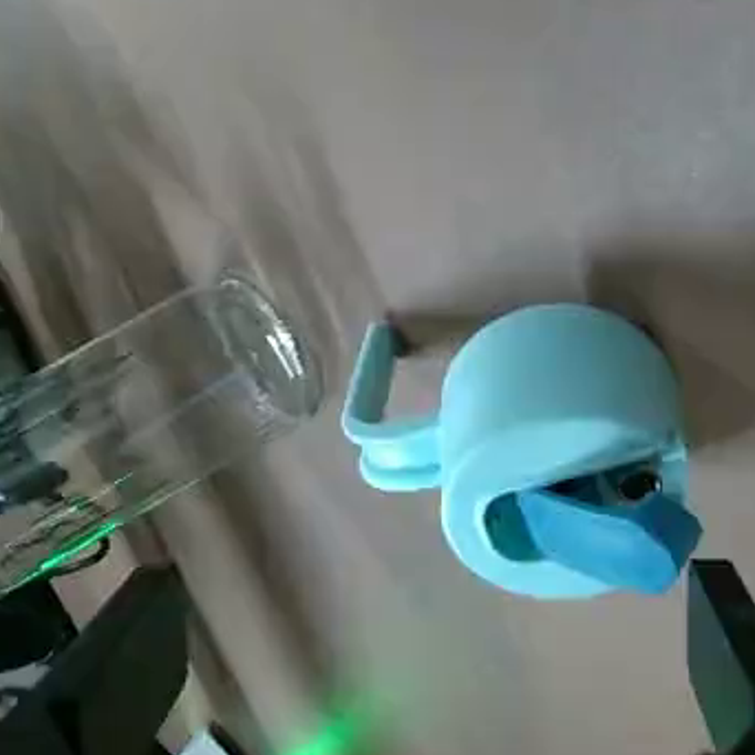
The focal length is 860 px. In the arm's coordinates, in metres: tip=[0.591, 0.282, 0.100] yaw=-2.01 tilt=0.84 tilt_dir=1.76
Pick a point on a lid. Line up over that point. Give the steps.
Lid: at (557, 451)
Where the gripper would land: (613, 419)
Error right in the image ≈ -0.007 m
Error up in the image ≈ -0.007 m
Image right, in the arm's axes = (cos(yaw), sin(yaw)) = (cos(-2.01), sin(-2.01)) = (-0.425, -0.905)
Image up, in the arm's axes = (-sin(yaw), cos(yaw)) = (0.905, -0.425)
Move = error right × image right + error up × image up = -0.007 × (-0.425, -0.905) + (-0.007) × (0.905, -0.425) = (-0.003, 0.009) m
New position = tip + move = (0.591, 0.282) + (-0.003, 0.009) = (0.588, 0.291) m
Distance to move = √((-0.003)² + 0.009²) = 0.009 m
Lined up to begin with (within 0.02 m)? 0.009 < 0.02, so yes
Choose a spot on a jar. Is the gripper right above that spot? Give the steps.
Jar: at (111, 422)
Where the gripper would land: (613, 419)
Error right in the image ≈ -0.198 m
Error up in the image ≈ -0.095 m
Image right, in the arm's axes = (cos(yaw), sin(yaw)) = (cos(-2.01), sin(-2.01)) = (-0.425, -0.905)
Image up, in the arm's axes = (-sin(yaw), cos(yaw)) = (0.905, -0.425)
Move = error right × image right + error up × image up = -0.198 × (-0.425, -0.905) + (-0.095) × (0.905, -0.425) = (-0.002, 0.220) m
New position = tip + move = (0.591, 0.282) + (-0.002, 0.220) = (0.589, 0.502) m
Distance to move = √((-0.002)² + 0.220²) = 0.220 m
Lined up (within 0.02 m)? 0.220 ≥ 0.02, so no
